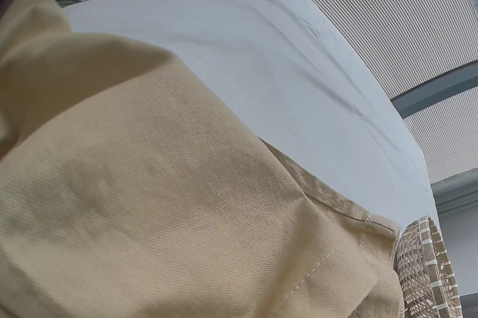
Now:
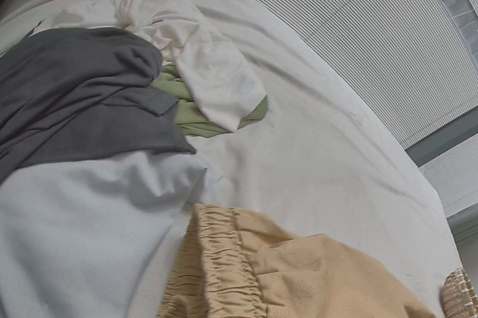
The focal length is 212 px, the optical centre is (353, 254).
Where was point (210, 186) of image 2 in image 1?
out of view
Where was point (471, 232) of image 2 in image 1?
[458, 203]
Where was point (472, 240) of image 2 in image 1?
[458, 212]
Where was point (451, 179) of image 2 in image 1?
[439, 136]
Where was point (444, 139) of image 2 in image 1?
[434, 90]
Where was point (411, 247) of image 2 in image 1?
[349, 169]
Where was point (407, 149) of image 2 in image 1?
[393, 97]
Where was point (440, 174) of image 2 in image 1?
[426, 129]
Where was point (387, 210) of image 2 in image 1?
[311, 109]
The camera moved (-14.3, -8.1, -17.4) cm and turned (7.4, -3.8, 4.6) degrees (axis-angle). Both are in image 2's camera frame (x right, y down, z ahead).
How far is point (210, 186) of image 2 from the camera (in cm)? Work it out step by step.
Match in image 1: out of view, so can't triangulate
Depth ≈ 16.8 cm
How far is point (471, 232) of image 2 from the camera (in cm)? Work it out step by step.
Match in image 1: (458, 203)
Lens distortion: too large to triangulate
Depth ≈ 182.3 cm
